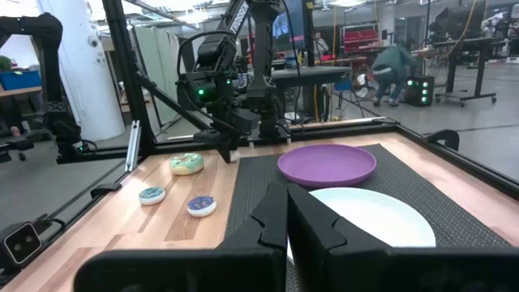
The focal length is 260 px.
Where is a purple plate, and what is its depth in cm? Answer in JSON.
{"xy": [327, 165], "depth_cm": 56.1}
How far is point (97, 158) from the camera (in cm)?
77.6
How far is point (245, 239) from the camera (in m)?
0.061
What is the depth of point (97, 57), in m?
3.311
